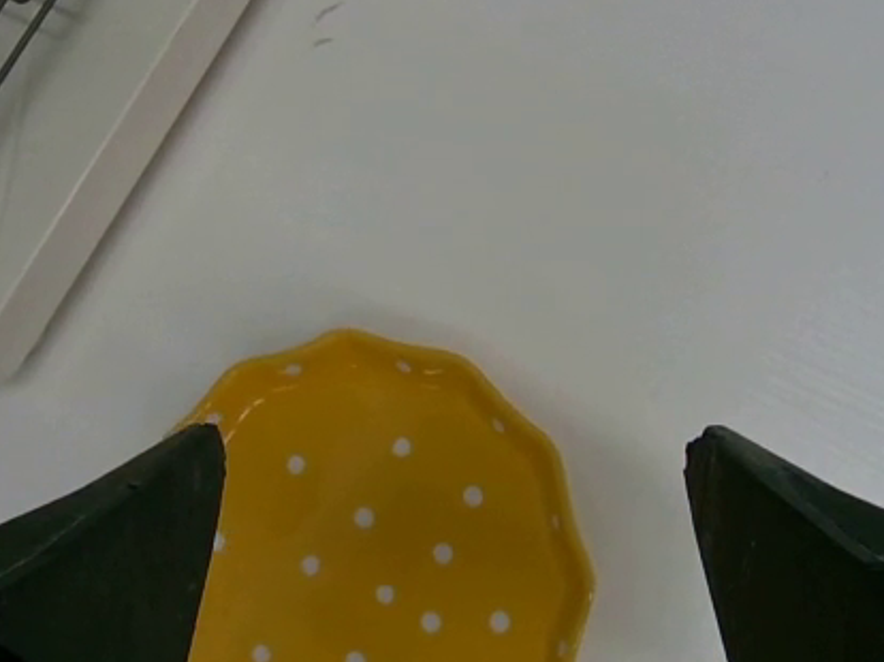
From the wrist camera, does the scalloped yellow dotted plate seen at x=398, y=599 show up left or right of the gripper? left
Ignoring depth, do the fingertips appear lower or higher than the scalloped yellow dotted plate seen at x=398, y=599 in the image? higher
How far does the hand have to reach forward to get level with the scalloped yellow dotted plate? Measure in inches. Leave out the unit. 2
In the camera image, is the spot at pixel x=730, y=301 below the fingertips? no
